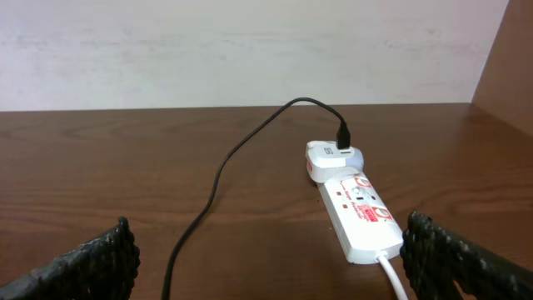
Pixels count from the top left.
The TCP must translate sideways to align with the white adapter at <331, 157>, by 3.2 inches to the right.
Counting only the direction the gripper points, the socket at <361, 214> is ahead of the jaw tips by 6.5 inches.
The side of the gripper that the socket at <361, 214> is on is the right.
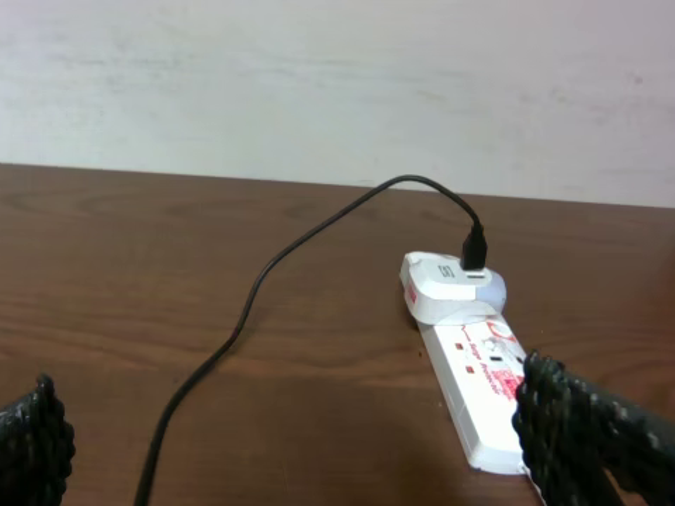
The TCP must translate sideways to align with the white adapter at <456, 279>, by 5.1 inches to the right.
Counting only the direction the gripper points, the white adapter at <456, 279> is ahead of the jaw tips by 8.8 inches.
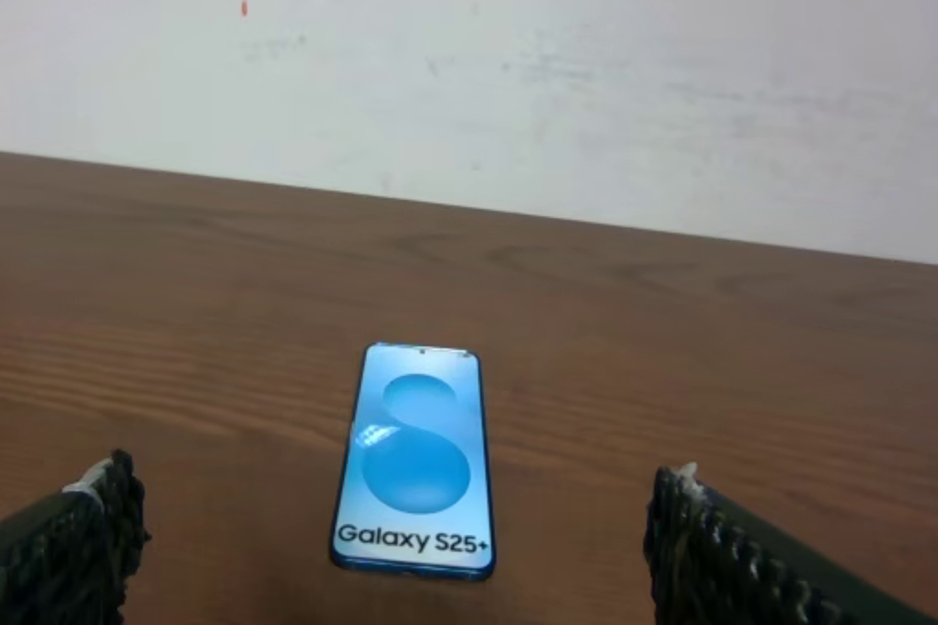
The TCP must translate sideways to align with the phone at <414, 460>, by 0.3 inches to the right.
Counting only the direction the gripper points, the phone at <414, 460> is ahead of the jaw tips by 6.7 inches.
